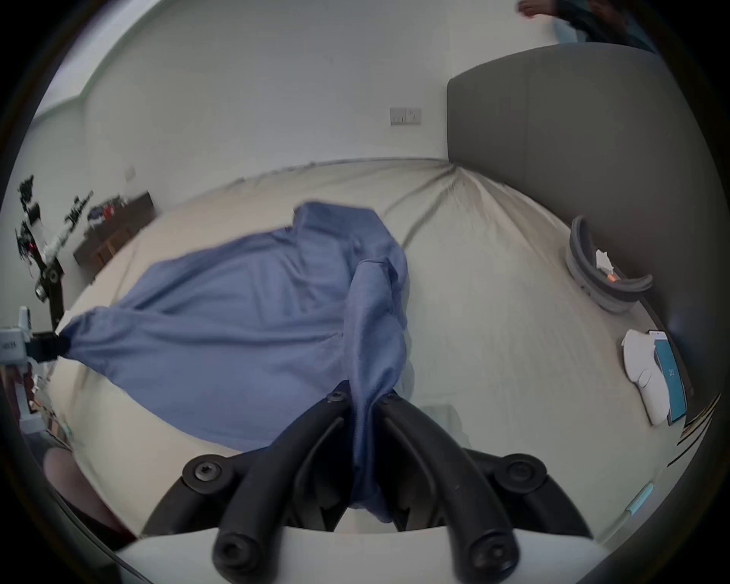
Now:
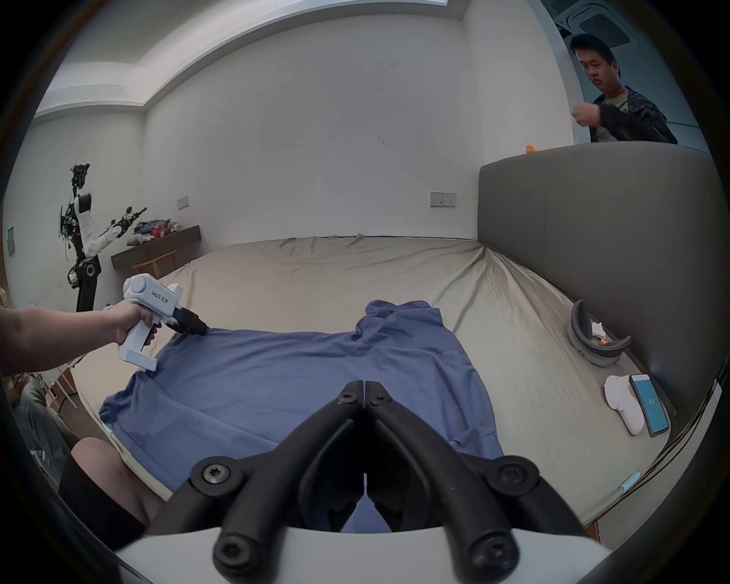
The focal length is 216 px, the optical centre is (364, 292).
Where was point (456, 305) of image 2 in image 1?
[409, 218]
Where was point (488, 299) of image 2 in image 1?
[453, 213]
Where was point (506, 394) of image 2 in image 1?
[471, 356]
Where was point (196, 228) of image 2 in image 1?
[146, 195]
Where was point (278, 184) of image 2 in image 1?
[219, 127]
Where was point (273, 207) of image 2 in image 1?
[217, 152]
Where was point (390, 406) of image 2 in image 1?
on the gripper
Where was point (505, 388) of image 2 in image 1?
[470, 345]
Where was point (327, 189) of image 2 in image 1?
[271, 120]
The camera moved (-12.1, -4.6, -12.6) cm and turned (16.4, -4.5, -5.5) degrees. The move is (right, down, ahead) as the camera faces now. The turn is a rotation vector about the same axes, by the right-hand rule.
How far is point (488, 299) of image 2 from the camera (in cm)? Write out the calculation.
In image 1: (453, 213)
Lens distortion: too large to triangulate
Estimated depth ~ 54.2 cm
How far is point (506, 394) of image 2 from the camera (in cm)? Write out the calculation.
In image 1: (471, 356)
Lens distortion: too large to triangulate
Estimated depth ~ 26.7 cm
